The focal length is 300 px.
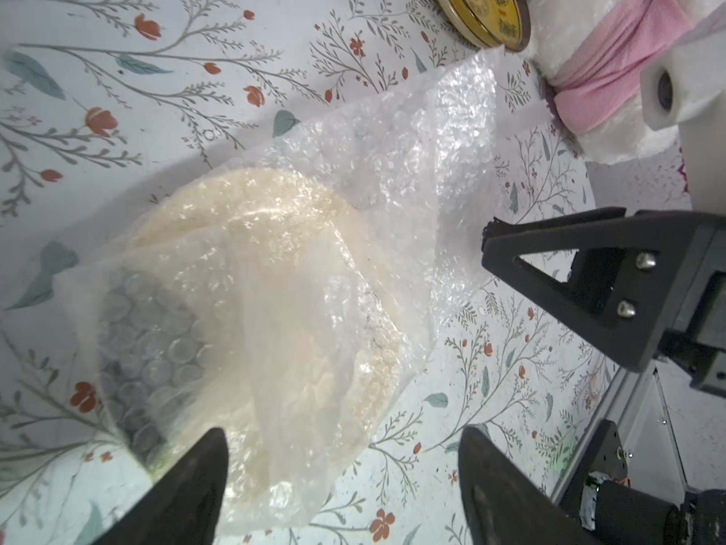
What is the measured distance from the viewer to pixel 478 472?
90 millimetres

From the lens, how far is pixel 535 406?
0.302m

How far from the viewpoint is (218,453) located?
0.266ft

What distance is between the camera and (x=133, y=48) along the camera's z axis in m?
0.138

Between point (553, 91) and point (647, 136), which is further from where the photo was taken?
point (553, 91)

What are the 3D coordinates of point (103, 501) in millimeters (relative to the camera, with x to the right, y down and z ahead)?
(-103, 86, 116)

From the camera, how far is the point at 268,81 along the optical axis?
0.575 feet

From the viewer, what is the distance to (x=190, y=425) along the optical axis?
12.9 centimetres

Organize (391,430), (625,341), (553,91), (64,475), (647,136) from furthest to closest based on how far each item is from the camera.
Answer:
(553,91)
(647,136)
(391,430)
(625,341)
(64,475)

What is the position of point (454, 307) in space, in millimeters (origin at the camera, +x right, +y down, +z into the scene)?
(67, 25, 232)

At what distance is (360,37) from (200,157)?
0.503 ft

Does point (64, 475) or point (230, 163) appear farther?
point (230, 163)

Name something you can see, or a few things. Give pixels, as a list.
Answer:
- cream dinner plate [263,303]

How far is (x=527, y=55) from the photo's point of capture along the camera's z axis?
357mm

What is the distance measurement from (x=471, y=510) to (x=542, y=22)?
1.421 ft

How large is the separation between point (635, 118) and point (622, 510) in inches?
14.41

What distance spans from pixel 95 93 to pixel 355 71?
0.155 meters

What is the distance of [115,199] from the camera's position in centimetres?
12.8
